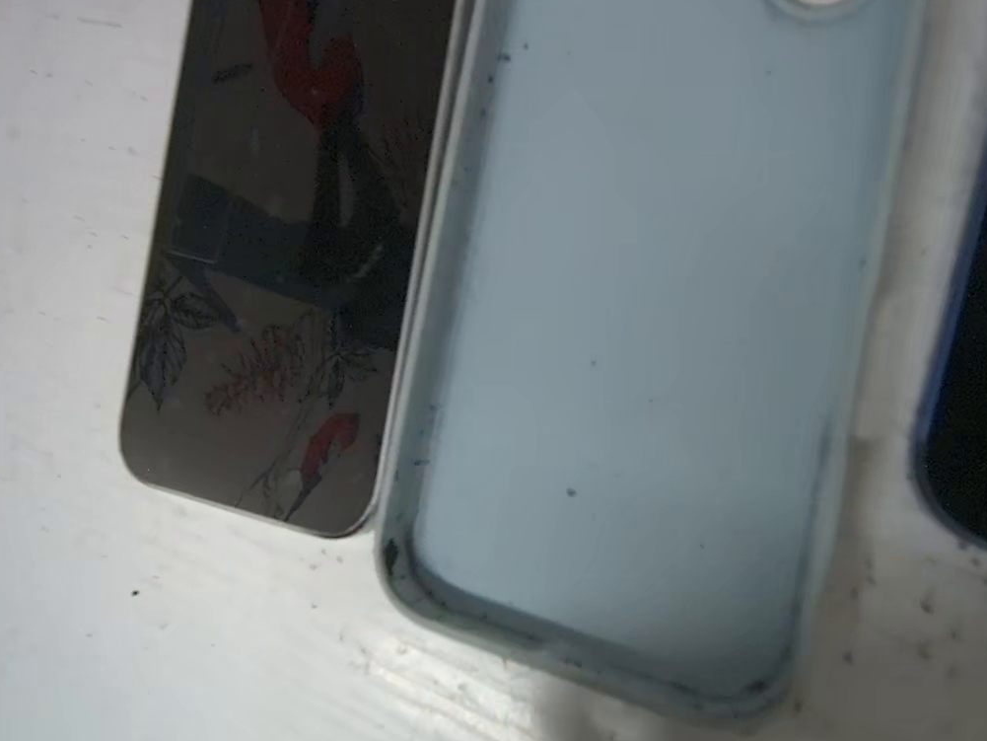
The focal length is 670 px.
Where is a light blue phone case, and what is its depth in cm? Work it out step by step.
Pixel: (665, 173)
Opposite edges: (432, 209), (871, 284)
Apparent size = √((871 − 432)² + (284 − 209)²) = 445 px
Real size ≈ 7.8 cm
Distance from the camera = focal length × real size / apparent size = 670 × 7.8 / 445 = 11.7 cm
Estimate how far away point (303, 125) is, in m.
0.140
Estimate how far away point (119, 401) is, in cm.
16.3
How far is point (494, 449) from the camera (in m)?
0.127
